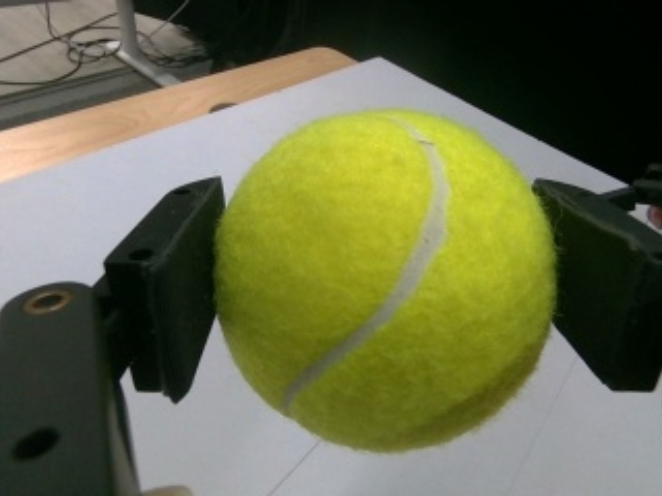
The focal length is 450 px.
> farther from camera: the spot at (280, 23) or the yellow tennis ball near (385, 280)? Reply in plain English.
Between the spot at (280, 23) and the yellow tennis ball near (385, 280), the object deeper in the scene is the spot at (280, 23).
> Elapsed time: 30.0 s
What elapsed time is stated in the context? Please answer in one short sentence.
The stated elapsed time is 30.0 seconds.
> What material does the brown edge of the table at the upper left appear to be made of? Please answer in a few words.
Wood or wood-effect laminate
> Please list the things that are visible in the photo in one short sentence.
The photo shows a tennis ball, black gripper jaws, a table with a white surface and a wood-coloured edge, a pale table leg and some dark cables.
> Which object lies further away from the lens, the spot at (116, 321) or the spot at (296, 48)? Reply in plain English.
Between the spot at (116, 321) and the spot at (296, 48), the object deeper in the scene is the spot at (296, 48).
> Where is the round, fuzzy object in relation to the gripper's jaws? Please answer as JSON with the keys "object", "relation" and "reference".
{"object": "tennis ball", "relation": "between", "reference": "gripper jaws"}
